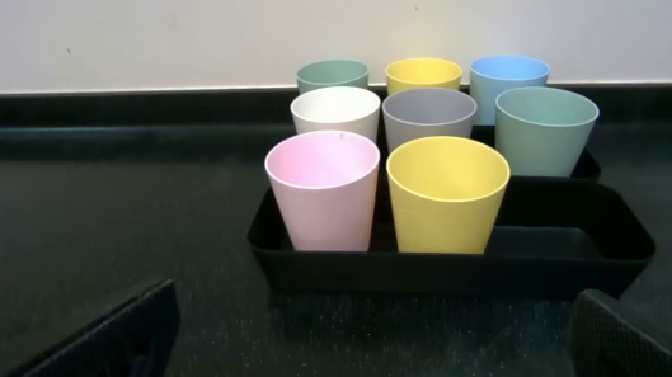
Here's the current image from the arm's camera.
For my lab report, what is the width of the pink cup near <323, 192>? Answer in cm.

7 cm

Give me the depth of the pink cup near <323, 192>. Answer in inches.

10 in

